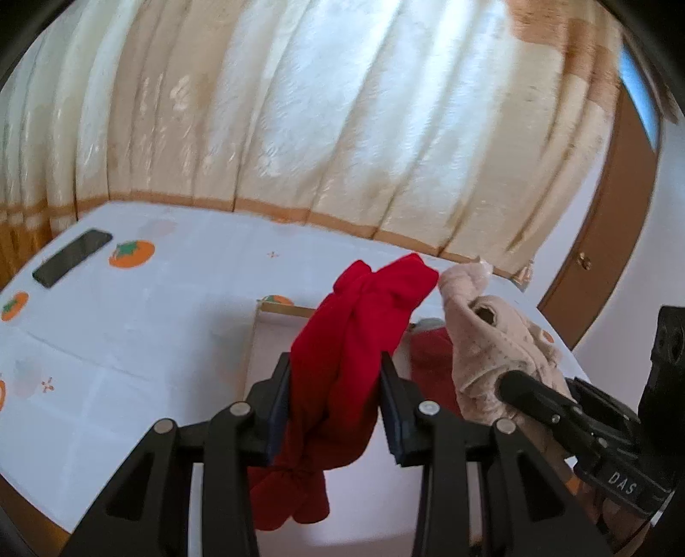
Of the spot at pixel (365,272) and the spot at pixel (128,360), the one nearer the lens is the spot at pixel (365,272).
The range offset of the spot at pixel (281,254) beyond the spot at pixel (363,303) is 312 mm.
Seen from the camera, the spot at pixel (385,340) lies at a depth of 111 mm.
A string stretched from the spot at pixel (360,108) to the spot at pixel (365,272) would measure 418 mm.
Measured from the camera, the spot at pixel (437,133) is 426 mm away.
As the crow flies, the spot at pixel (437,133) to the spot at pixel (281,254) is 392 mm.
The distance from the camera to the spot at pixel (360,108) is 389 mm.
